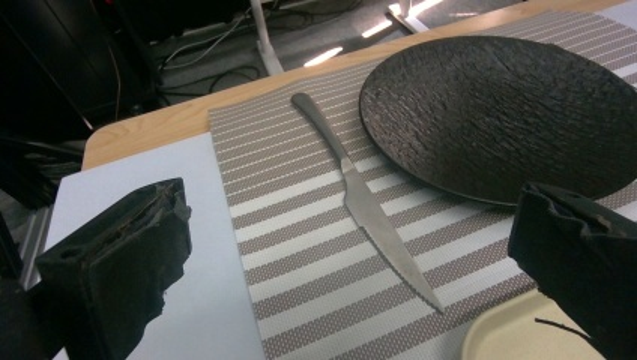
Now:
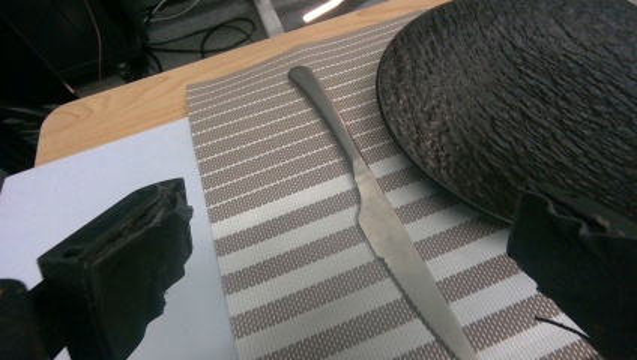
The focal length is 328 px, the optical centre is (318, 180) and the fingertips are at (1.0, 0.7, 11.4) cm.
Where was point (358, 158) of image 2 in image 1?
[345, 158]
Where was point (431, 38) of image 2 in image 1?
[403, 71]
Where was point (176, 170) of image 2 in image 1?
[201, 169]
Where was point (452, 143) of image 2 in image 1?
[419, 144]
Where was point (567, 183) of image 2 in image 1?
[501, 170]
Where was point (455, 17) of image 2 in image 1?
[421, 56]
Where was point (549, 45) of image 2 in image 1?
[493, 76]
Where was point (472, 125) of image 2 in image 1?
[434, 132]
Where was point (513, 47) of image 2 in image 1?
[466, 77]
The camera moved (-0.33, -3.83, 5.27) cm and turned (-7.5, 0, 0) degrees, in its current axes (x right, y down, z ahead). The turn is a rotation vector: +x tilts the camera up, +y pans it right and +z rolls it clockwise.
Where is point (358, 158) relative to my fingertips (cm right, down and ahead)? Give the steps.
Same point in image 1: (345, 158)
Lens distortion: small
With the camera's turn undone = (345, 158) rotated by (7.5, 0, 0) degrees = (345, 114)
Parallax in y = 114 - 158 = -44 px
Pixels from centre = 114 - 180 = -66 px
Depth = (focal length × move down - pixels from centre × move ahead) / parallax = (328 × (-3.83) - (-66) × 5.27) / (-44) = (-1256.24 - (-347.82)) / (-44) = -908.42 / (-44) = 20.6 cm
Right of the camera = (x - centre x) × depth / focal length = (358 - 318) × 20.6 / 328 = 2.5 cm
Down from the camera = (y - centre y) × depth / focal length = (158 - 180) × 20.6 / 328 = -1.4 cm
Offset = (right, down, depth) - fingertips = (2.5, -1.4, 20.6) - (1.0, 0.7, 11.4) = (1.5, -2.1, 9.2) cm
Between the fingers? no
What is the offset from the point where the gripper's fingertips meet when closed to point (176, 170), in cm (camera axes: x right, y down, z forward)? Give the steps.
Same point in image 1: (201, 169)
Lens distortion: small
With the camera's turn undone = (201, 169) rotated by (7.5, 0, 0) degrees = (199, 126)
Parallax in y = 126 - 170 = -44 px
Pixels from centre = 126 - 180 = -54 px
Depth = (focal length × move down - pixels from centre × move ahead) / parallax = (328 × (-3.83) - (-54) × 5.27) / (-44) = (-1256.24 - (-284.58)) / (-44) = -971.66 / (-44) = 22.1 cm
Right of the camera = (x - centre x) × depth / focal length = (176 - 318) × 22.1 / 328 = -9.6 cm
Down from the camera = (y - centre y) × depth / focal length = (170 - 180) × 22.1 / 328 = -0.7 cm
Offset = (right, down, depth) - fingertips = (-9.6, -0.7, 22.1) - (1.0, 0.7, 11.4) = (-10.6, -1.4, 10.7) cm
Between the fingers? no
